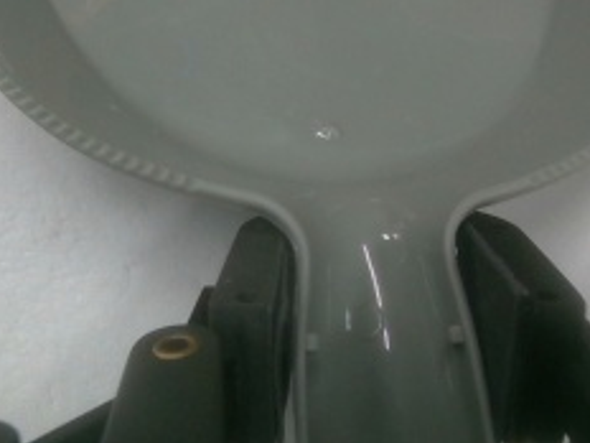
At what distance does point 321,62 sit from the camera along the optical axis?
145 millimetres

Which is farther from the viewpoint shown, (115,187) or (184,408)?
(115,187)

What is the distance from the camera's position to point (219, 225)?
4.49 inches

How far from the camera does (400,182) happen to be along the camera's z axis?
115 millimetres

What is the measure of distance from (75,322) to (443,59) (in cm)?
11.2

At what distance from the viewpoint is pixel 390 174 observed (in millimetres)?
119

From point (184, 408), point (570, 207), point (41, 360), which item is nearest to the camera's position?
point (184, 408)

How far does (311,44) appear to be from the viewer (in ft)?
0.49

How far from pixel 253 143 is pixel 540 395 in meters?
0.08

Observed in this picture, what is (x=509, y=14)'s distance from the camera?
157 millimetres

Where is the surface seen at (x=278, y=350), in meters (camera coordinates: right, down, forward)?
(-0.002, 0.018, 0.077)

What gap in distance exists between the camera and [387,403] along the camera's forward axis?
77mm

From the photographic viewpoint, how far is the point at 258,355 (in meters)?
0.07

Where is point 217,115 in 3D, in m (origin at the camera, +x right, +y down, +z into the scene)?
(-0.018, -0.025, 0.131)

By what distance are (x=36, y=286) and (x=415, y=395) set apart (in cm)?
8.5

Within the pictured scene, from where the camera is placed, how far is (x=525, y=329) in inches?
2.84

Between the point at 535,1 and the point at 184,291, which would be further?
the point at 535,1

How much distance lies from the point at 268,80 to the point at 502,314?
0.09 m

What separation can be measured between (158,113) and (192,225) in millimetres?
29

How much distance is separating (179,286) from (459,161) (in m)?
0.07

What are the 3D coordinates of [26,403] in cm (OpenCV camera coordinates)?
(-5.3, 3.6, 11.2)

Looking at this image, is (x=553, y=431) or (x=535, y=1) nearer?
(x=553, y=431)

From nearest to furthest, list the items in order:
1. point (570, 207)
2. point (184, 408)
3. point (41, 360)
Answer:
1. point (184, 408)
2. point (41, 360)
3. point (570, 207)
